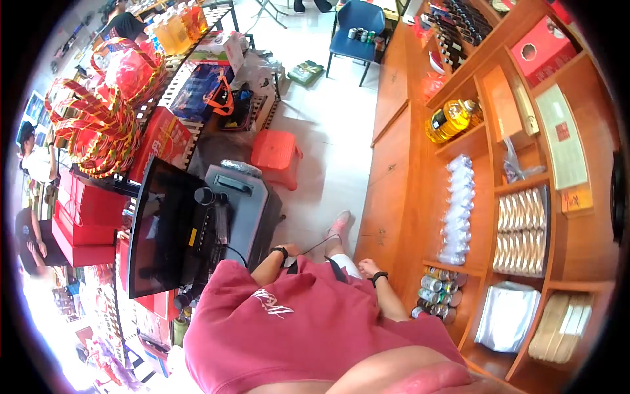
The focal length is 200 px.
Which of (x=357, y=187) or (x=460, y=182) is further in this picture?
(x=357, y=187)

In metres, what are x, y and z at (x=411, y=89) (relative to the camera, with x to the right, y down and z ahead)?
(0.573, -0.675, 1.030)

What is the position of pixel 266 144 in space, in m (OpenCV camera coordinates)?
(-0.357, -0.359, 1.285)

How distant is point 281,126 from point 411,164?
1211 millimetres

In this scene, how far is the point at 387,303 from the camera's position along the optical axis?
0.530m

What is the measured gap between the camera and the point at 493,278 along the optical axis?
458 millimetres

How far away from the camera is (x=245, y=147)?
48.20 inches

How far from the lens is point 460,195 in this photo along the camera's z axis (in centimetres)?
84.1

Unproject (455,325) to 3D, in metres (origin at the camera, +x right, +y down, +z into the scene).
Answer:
(0.668, 0.627, 0.673)

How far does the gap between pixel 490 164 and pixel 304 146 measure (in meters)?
1.426

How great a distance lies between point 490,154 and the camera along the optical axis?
0.545m

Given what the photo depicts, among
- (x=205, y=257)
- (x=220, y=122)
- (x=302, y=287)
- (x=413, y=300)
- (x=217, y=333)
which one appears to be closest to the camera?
(x=217, y=333)

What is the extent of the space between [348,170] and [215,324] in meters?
1.597

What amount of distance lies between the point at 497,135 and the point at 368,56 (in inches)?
58.38

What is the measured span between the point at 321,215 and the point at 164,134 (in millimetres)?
1273

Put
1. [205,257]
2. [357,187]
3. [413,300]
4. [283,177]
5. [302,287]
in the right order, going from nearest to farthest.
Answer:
[302,287], [205,257], [413,300], [283,177], [357,187]

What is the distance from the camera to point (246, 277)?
46.8 centimetres

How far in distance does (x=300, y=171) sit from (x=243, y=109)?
72.4cm

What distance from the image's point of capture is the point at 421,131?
0.971 m

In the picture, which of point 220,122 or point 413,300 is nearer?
point 413,300

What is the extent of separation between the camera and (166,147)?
70.2 cm

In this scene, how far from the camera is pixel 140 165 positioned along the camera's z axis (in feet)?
1.831
